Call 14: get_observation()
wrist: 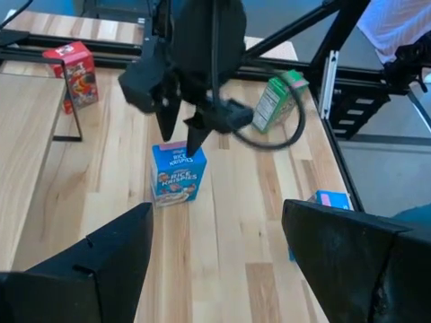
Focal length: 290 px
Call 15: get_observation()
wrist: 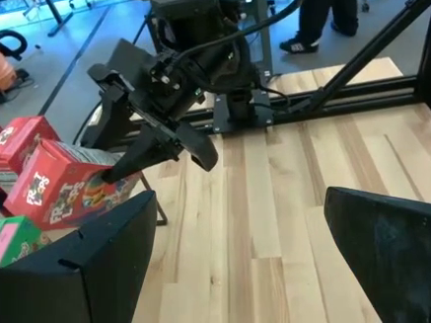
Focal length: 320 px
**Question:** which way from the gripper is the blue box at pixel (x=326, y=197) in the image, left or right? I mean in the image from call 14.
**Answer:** right

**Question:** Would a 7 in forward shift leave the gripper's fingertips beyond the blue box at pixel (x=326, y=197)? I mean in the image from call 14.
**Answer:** Nope

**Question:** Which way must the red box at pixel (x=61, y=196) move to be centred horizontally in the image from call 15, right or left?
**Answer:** right

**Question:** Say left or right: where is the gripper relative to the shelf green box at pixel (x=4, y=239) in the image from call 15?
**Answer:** right

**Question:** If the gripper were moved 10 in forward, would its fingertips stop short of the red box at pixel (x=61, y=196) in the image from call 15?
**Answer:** Nope

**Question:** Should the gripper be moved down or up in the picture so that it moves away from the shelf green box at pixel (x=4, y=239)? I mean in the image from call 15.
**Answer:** up

